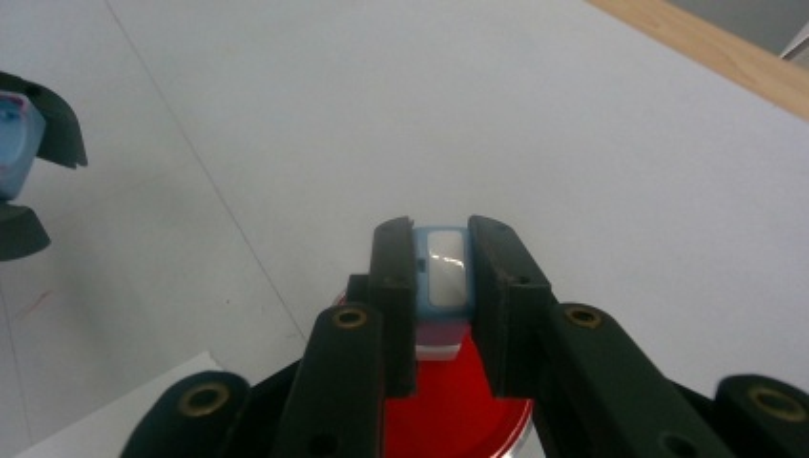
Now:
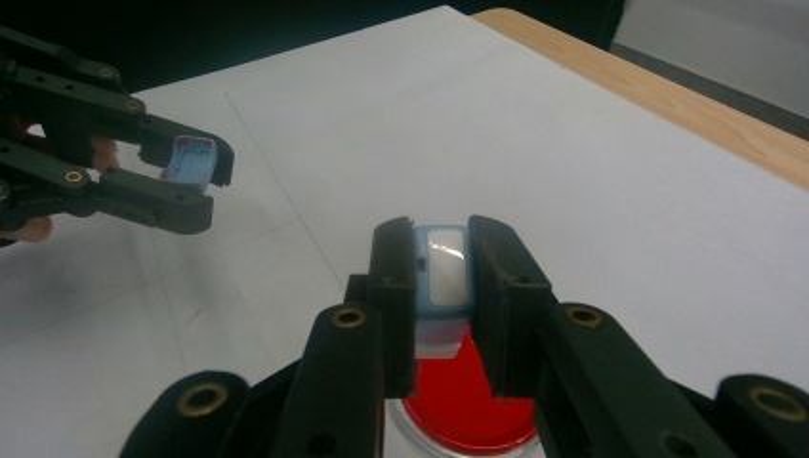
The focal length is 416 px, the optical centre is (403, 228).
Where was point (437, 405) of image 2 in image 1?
hidden
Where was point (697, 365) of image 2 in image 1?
[698, 336]
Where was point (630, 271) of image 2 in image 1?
[618, 221]
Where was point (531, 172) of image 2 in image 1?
[498, 99]
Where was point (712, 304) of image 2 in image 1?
[712, 259]
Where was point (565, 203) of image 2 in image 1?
[539, 137]
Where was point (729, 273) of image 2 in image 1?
[730, 221]
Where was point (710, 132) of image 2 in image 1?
[698, 55]
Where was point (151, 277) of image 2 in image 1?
out of view
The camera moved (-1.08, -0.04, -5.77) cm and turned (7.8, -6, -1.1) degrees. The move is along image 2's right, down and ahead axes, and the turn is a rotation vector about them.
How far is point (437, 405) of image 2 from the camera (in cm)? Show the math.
Match in image 1: hidden, so can't triangulate
Depth ~ 18.2 cm
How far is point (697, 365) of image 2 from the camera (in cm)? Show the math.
Match in image 1: (698, 336)
Lens distortion: small
Without the rotation = (698, 336) rotated by (-7.8, 6, 1.1) degrees = (784, 419)
Parallax in x = 784 - 697 = 87 px
Pixels from centre = 784 - 403 = 381 px
Depth = (focal length * move right - pixels from centre * move ahead) / parallax = (416 * (-1.08) - 381 * (-5.77)) / 87 = (-449.28 - (-2198.37)) / 87 = 1749.09 / 87 = 20.1 cm
